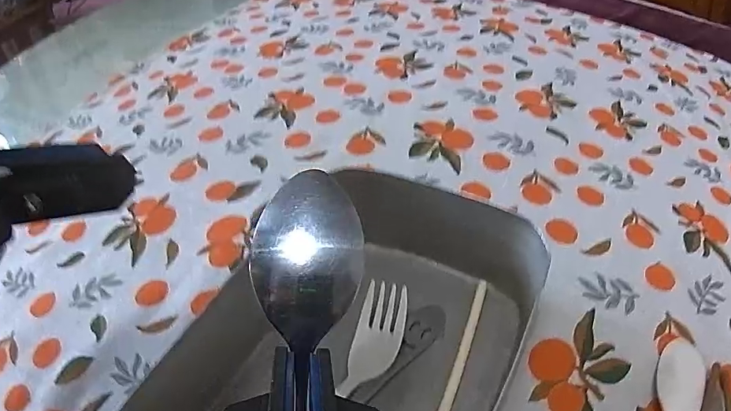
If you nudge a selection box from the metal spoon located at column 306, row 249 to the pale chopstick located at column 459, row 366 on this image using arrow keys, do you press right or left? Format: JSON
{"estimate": "right"}
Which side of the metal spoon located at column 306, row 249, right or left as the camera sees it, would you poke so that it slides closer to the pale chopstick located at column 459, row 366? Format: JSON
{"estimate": "left"}
